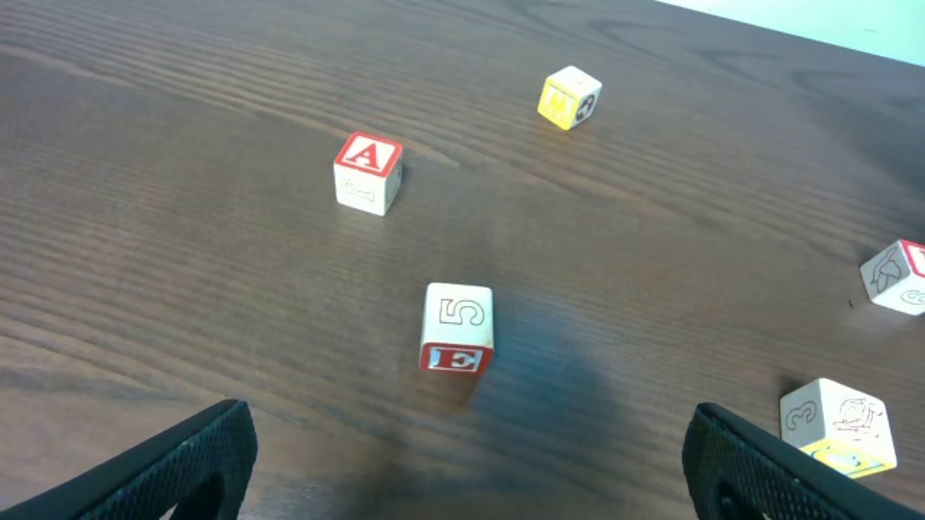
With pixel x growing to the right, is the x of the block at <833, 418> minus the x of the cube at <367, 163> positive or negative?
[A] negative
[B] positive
B

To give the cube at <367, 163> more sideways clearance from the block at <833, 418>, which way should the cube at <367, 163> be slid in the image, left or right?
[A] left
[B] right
A

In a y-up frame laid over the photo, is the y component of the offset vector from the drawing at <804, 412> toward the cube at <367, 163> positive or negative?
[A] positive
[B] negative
A

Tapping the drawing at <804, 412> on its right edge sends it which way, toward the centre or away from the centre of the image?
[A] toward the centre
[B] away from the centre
A

